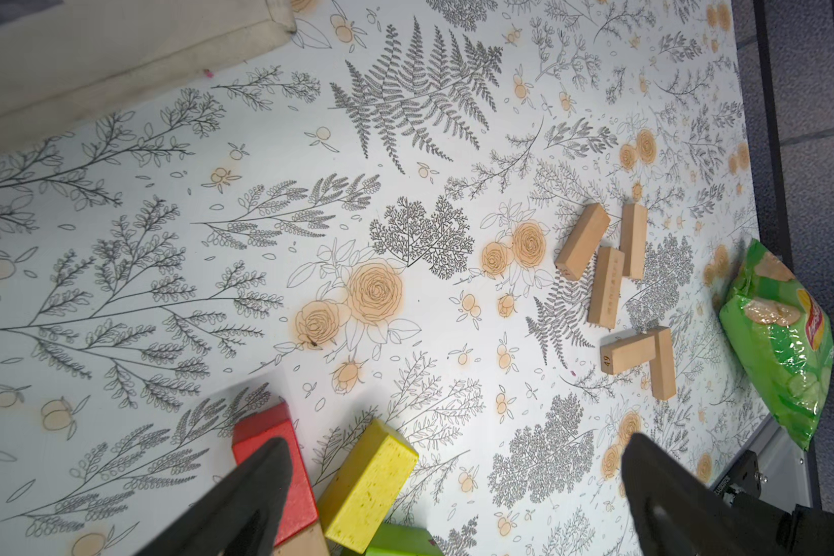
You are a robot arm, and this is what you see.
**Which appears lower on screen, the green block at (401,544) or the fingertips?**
the green block at (401,544)

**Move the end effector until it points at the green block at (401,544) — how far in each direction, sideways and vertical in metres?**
left: 0.033m, down: 0.170m

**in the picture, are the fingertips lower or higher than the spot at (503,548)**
higher

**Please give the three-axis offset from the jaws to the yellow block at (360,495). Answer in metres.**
left: 0.054m, down: 0.121m, forward: 0.059m

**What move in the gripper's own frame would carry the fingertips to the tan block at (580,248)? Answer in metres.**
right: 0.122m, down: 0.050m, forward: 0.229m

